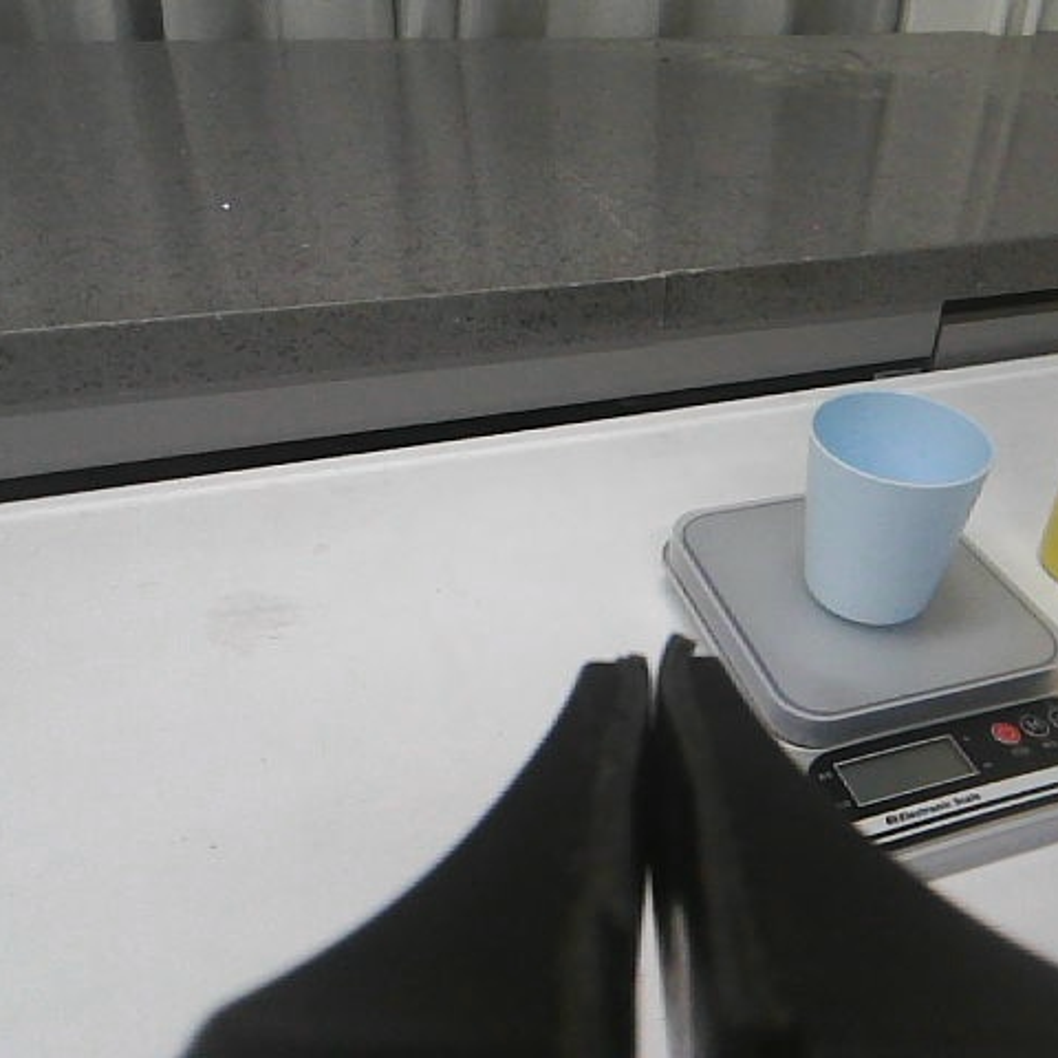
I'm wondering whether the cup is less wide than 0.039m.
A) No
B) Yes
A)
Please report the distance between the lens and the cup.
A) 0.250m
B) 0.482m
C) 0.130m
B)
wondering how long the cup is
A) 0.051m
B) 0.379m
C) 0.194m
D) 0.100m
D)
